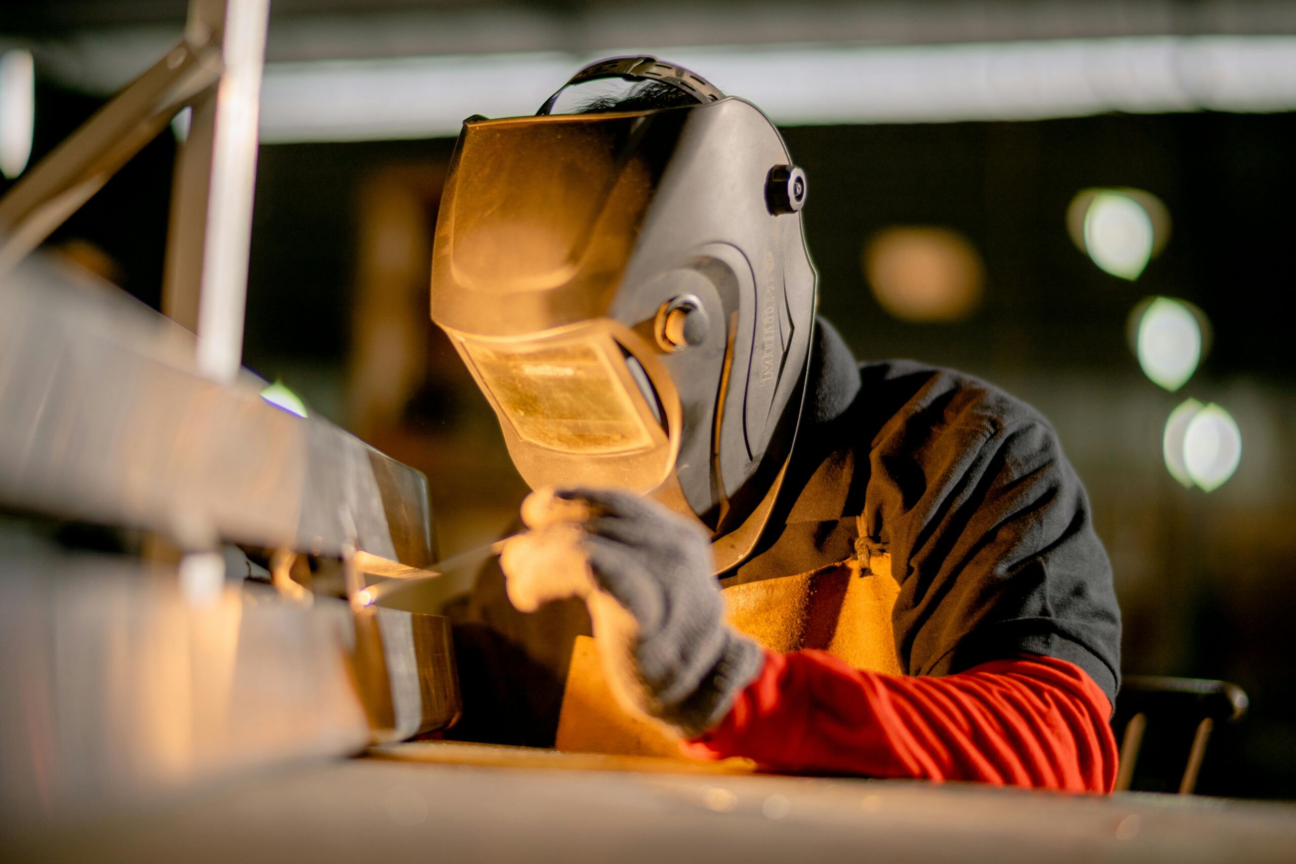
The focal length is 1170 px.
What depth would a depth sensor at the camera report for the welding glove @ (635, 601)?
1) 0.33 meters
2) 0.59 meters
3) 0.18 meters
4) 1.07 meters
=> 2) 0.59 meters
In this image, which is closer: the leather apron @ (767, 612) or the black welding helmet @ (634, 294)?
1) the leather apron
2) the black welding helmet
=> 2) the black welding helmet
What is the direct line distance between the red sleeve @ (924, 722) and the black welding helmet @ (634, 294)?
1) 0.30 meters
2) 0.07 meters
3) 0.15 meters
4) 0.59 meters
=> 1) 0.30 meters
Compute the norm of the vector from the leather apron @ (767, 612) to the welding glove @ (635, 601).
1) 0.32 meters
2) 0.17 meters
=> 1) 0.32 meters
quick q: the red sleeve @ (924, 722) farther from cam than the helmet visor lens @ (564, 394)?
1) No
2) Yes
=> 1) No
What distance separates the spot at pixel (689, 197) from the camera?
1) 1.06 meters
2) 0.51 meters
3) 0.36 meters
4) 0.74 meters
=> 4) 0.74 meters
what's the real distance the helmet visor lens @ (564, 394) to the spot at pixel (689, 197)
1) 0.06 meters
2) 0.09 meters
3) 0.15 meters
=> 3) 0.15 meters
